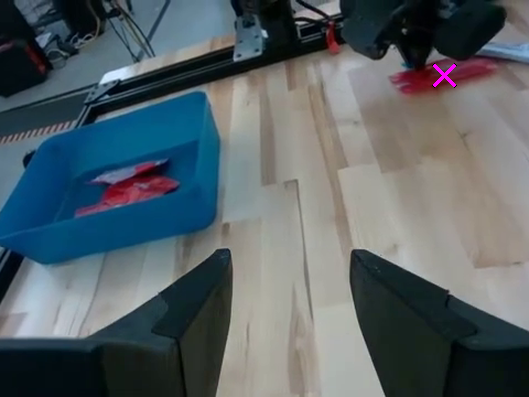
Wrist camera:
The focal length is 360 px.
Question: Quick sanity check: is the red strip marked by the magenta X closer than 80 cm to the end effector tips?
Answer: yes

